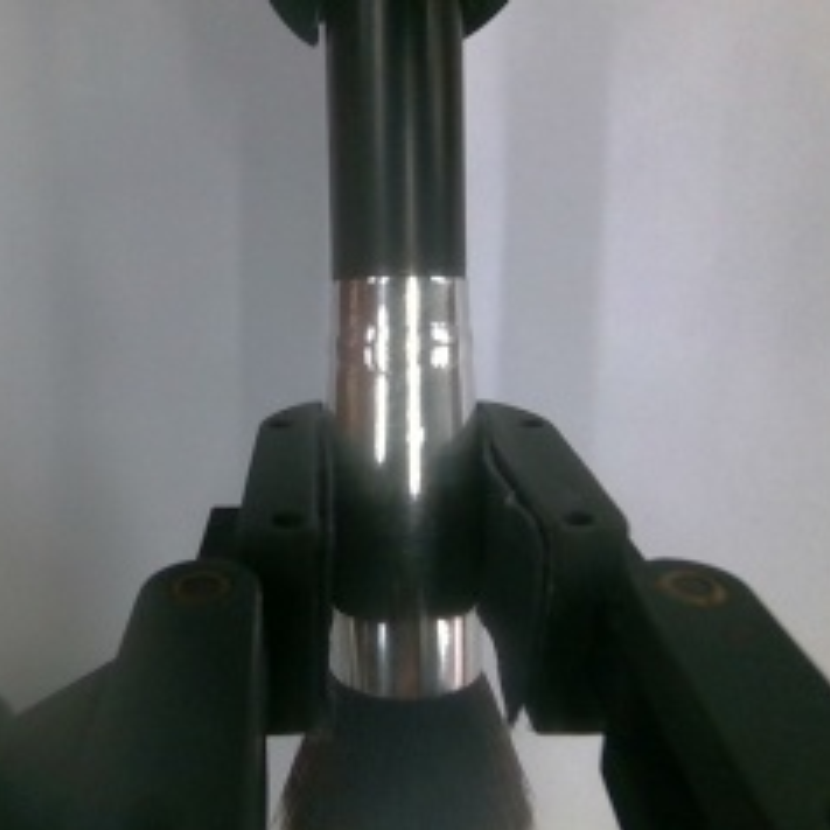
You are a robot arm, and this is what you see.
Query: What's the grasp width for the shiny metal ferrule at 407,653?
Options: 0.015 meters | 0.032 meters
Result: 0.015 meters
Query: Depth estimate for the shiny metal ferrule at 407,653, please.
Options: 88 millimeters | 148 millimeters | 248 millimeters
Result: 88 millimeters
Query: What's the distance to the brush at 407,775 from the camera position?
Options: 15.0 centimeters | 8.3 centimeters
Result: 8.3 centimeters
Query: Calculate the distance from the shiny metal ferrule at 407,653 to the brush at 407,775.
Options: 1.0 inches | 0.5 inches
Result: 0.5 inches
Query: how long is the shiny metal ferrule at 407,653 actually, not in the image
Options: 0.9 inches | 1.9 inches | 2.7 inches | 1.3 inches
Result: 1.9 inches
